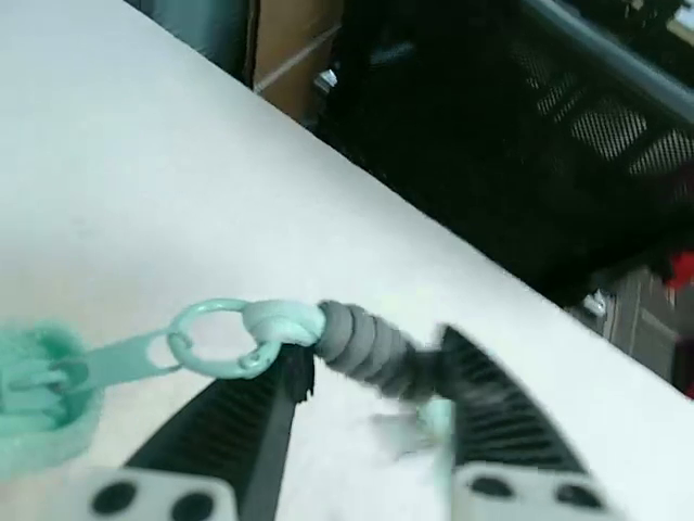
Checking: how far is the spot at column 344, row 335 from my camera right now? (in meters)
0.114 m
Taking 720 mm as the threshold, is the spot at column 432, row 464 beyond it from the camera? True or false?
false
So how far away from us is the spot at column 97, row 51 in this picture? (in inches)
16.0 in
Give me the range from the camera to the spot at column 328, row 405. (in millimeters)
311 mm
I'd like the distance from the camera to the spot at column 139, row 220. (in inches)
13.2 in
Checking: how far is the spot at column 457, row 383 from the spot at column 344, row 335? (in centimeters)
2.7 cm
